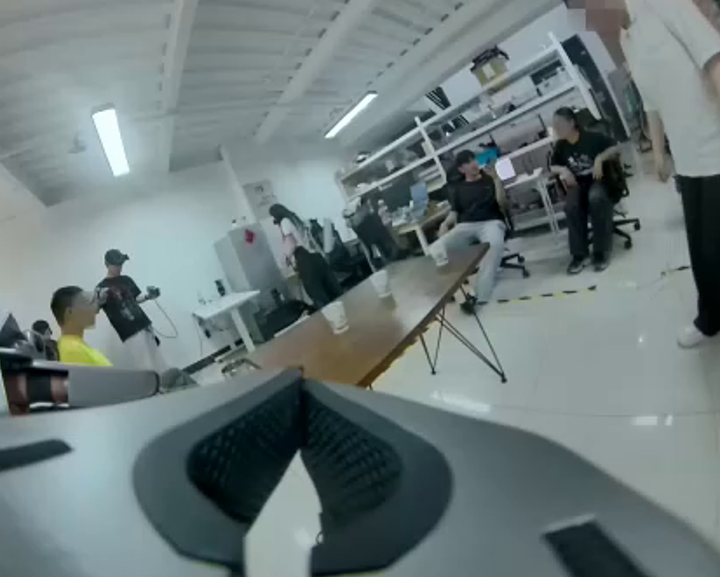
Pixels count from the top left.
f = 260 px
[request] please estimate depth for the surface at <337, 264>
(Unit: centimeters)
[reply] 418.7 centimeters
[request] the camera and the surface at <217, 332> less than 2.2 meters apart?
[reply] no
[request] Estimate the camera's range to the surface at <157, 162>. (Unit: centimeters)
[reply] 244.9 centimeters
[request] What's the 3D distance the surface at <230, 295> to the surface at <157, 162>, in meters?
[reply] 2.013 meters
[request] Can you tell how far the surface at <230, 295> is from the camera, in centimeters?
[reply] 290.8 centimeters
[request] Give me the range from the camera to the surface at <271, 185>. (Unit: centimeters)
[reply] 354.8 centimeters
